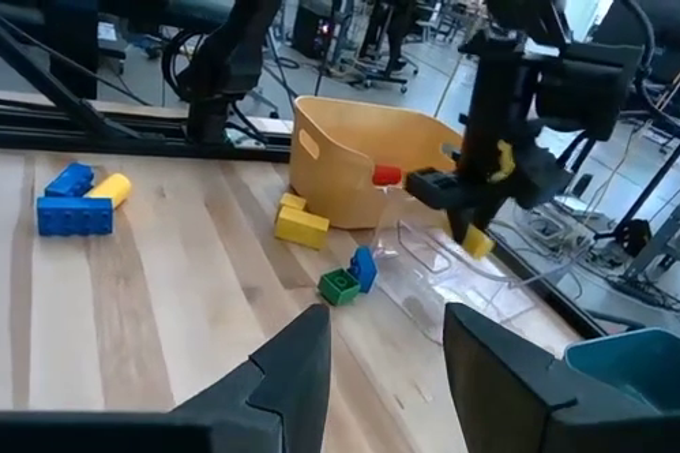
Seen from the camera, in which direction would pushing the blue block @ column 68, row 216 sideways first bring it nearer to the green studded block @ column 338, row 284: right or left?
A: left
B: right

B: right

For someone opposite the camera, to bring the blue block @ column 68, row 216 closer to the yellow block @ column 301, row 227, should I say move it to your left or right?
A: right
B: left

B: left

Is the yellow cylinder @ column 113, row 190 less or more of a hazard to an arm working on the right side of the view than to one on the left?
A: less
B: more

A: less

